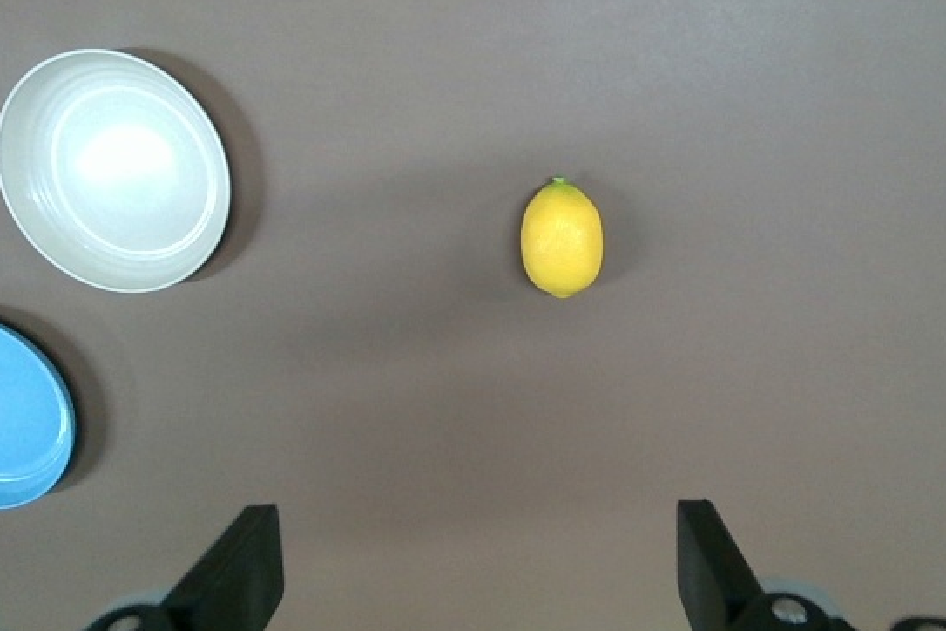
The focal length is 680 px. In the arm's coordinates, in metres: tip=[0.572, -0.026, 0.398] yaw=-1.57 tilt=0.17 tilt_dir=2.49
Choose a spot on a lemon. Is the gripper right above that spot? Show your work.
Lemon: at (561, 227)
Going straight down, the gripper lands at: (552, 233)
Offset right in the image ≈ 0.007 m
Offset up in the image ≈ 0.004 m
Image right, in the arm's axes = (cos(yaw), sin(yaw)) = (cos(-1.57), sin(-1.57)) = (0.001, -1.000)
Image up, in the arm's axes = (-sin(yaw), cos(yaw)) = (1.000, 0.001)
Move = offset right * image right + offset up * image up = 0.007 * (0.001, -1.000) + 0.004 * (1.000, 0.001) = (0.004, -0.007) m
Goal = tip + move = (0.572, -0.026) + (0.004, -0.007) = (0.576, -0.033) m
Distance to move = sqrt(0.004^2 + (-0.007)^2) = 0.008 m
Lined up (within 0.02 m)? 0.008 < 0.02, so yes
